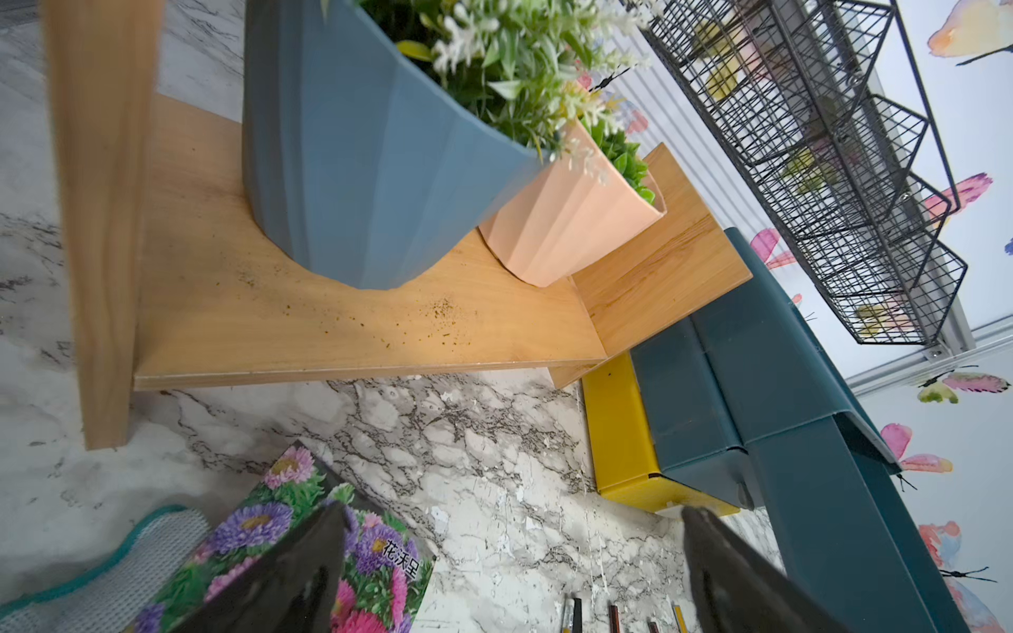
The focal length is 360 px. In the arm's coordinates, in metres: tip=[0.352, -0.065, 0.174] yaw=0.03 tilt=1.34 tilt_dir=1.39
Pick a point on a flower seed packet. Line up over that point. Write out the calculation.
Flower seed packet: pixel (388, 559)
Where the gripper would land: (306, 609)
Offset right in the image ~ 0.033 m
Offset up in the image ~ 0.023 m
Image right, in the arm's axes = (cos(yaw), sin(yaw)) = (cos(0.03), sin(0.03)) = (1.000, 0.030)
Image up, in the arm's axes = (-sin(yaw), cos(yaw)) = (-0.030, 1.000)
Move = offset right * image right + offset up * image up = 0.033 * (1.000, 0.030) + 0.023 * (-0.030, 1.000) = (0.032, 0.024) m
Goal = tip + move = (0.352, -0.065) + (0.032, 0.024) = (0.384, -0.041) m
Length of the move = sqrt(0.032**2 + 0.024**2) = 0.040 m
Lined up before moving (within 0.02 m)? 0.040 >= 0.02, so no
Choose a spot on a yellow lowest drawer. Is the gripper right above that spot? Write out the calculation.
Yellow lowest drawer: pixel (631, 480)
Where the gripper would land: (306, 609)
Offset right in the image ~ 0.248 m
Offset up in the image ~ 0.113 m
Image right, in the arm's axes = (cos(yaw), sin(yaw)) = (cos(0.03), sin(0.03)) = (1.000, 0.030)
Image up, in the arm's axes = (-sin(yaw), cos(yaw)) = (-0.030, 1.000)
Move = offset right * image right + offset up * image up = 0.248 * (1.000, 0.030) + 0.113 * (-0.030, 1.000) = (0.245, 0.120) m
Goal = tip + move = (0.352, -0.065) + (0.245, 0.120) = (0.597, 0.055) m
Length of the move = sqrt(0.245**2 + 0.120**2) = 0.273 m
Lined up (within 0.02 m)? 0.273 >= 0.02, so no
